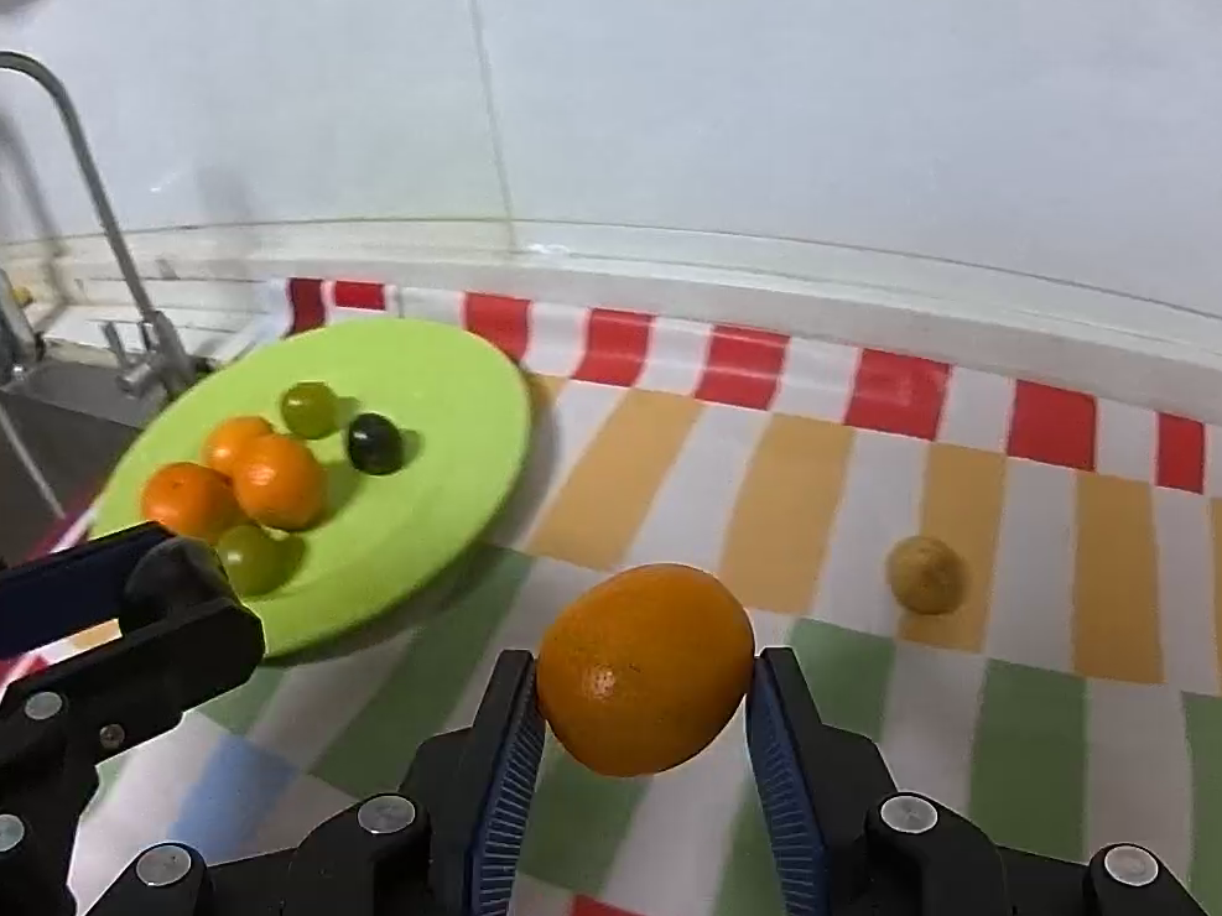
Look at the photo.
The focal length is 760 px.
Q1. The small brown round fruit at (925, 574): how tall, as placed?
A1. 23 millimetres.

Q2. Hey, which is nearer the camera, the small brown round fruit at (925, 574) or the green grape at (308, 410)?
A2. The small brown round fruit.

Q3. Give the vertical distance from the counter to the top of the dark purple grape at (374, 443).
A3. 27 millimetres.

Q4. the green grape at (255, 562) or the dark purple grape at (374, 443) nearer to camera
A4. The green grape.

